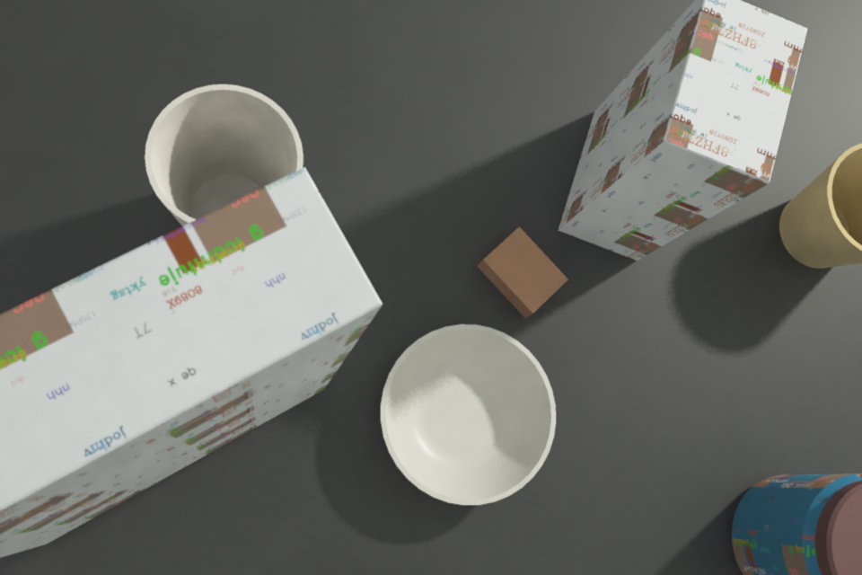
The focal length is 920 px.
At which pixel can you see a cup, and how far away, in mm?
[218, 149], 559 mm

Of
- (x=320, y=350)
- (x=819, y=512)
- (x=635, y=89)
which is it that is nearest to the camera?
(x=320, y=350)

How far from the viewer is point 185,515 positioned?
1.810ft

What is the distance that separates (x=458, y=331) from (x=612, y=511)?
158 mm

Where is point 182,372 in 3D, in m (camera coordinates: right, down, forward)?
(-0.077, 0.026, 0.285)

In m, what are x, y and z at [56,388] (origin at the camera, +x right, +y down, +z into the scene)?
(-0.113, 0.031, 0.278)

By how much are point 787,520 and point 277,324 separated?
15.12 inches

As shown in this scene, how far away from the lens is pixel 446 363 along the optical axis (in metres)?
0.592

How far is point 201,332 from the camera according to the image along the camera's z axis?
0.289m

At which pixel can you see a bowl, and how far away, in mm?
[468,414], 591 mm

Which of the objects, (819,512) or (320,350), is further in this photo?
(819,512)

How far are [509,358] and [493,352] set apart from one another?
0.011 meters

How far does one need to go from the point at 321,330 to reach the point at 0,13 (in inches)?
16.90

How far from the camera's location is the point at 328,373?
466 mm

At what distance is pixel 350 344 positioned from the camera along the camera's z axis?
379 millimetres

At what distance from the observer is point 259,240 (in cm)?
29.8

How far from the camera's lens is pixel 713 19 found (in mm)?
486

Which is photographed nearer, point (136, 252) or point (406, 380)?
point (136, 252)

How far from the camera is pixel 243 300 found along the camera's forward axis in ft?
0.962
